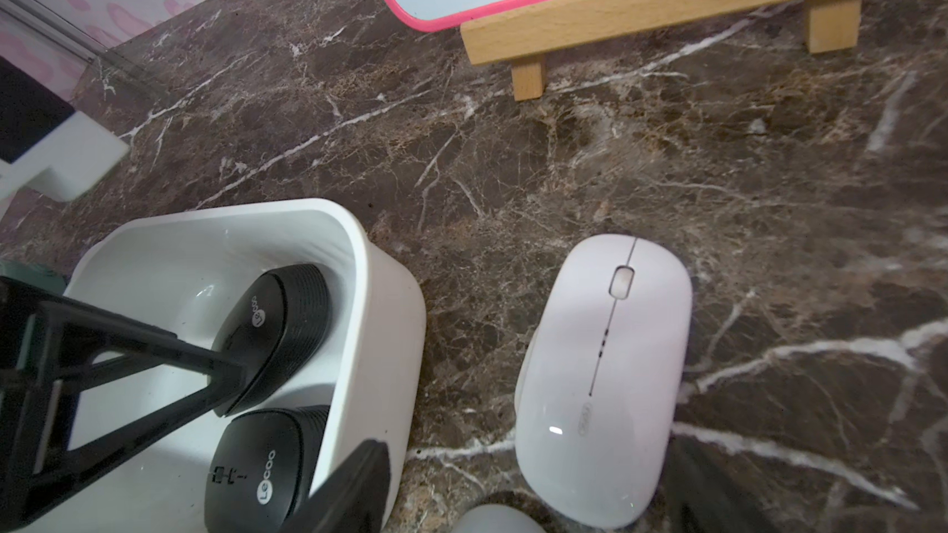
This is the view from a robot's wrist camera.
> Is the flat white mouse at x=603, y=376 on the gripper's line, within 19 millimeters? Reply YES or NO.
NO
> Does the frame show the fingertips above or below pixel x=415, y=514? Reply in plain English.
In the frame, the fingertips are above pixel x=415, y=514.
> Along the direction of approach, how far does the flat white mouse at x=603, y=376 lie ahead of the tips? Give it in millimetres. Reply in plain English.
That'd be 44 millimeters.
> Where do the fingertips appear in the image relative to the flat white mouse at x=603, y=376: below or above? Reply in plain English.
In the image, the fingertips are below the flat white mouse at x=603, y=376.
